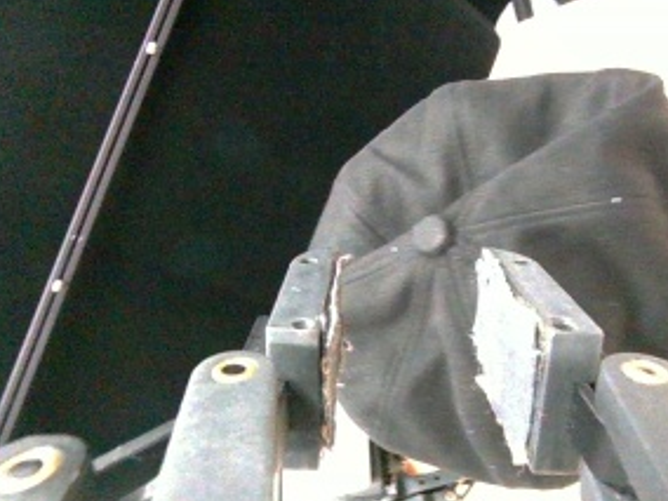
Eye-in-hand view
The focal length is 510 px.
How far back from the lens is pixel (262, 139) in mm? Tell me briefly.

Roughly 1180 mm.

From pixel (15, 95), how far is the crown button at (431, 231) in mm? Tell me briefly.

Estimated: 1037 mm.

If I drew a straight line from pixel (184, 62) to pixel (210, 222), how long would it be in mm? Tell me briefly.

About 342 mm.

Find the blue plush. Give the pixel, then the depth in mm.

I can't find the blue plush in this picture.

